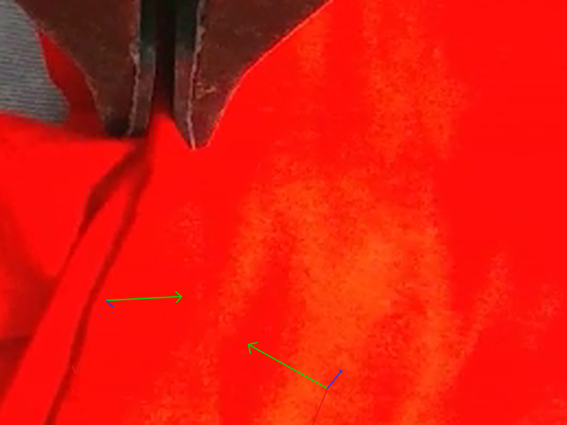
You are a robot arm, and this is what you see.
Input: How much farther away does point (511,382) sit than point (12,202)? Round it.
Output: 3 inches
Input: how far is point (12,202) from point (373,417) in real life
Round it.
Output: 4 inches
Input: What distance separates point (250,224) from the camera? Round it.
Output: 7 inches
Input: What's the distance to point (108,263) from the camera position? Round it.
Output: 5 inches
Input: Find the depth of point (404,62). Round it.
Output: 8 inches
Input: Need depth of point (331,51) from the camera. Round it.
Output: 7 inches
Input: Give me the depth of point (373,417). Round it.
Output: 7 inches
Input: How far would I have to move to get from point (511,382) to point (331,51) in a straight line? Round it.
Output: 3 inches
